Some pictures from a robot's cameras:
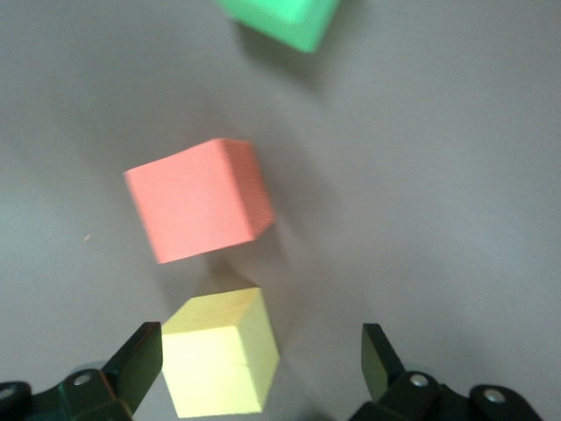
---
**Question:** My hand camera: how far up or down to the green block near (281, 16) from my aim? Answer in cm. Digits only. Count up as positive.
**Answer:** +16.0

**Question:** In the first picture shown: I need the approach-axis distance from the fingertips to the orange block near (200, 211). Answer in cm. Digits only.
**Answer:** 3.6

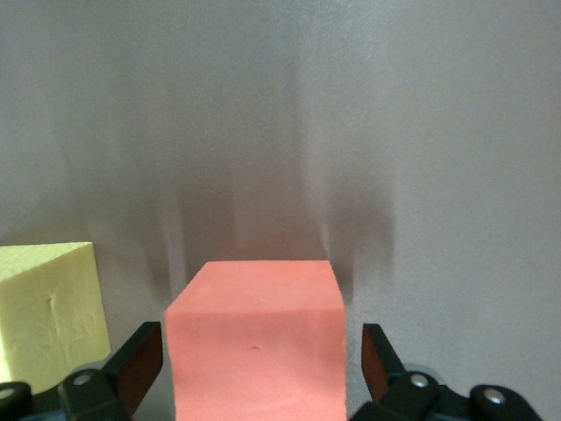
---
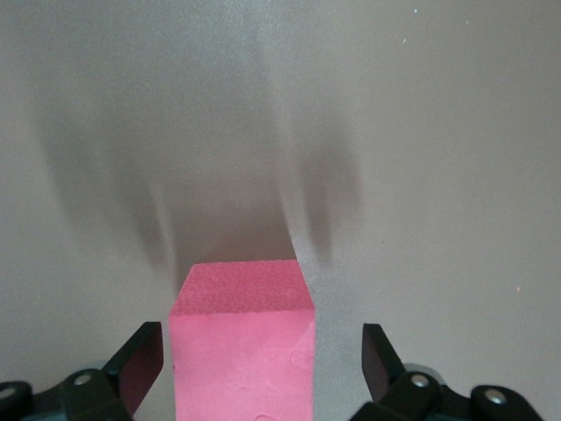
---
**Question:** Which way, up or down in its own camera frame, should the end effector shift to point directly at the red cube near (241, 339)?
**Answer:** up

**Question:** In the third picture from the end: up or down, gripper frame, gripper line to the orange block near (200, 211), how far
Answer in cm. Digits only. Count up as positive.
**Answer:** +6.1

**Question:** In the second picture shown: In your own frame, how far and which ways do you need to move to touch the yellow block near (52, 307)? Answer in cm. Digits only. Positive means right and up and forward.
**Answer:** [-8.7, +2.5, -2.0]

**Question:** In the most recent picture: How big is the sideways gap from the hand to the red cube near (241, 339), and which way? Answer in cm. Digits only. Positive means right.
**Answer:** -0.6

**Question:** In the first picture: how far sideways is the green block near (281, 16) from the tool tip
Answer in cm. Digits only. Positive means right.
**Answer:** +1.0

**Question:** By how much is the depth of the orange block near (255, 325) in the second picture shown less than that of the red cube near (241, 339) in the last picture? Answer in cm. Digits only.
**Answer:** 2.2

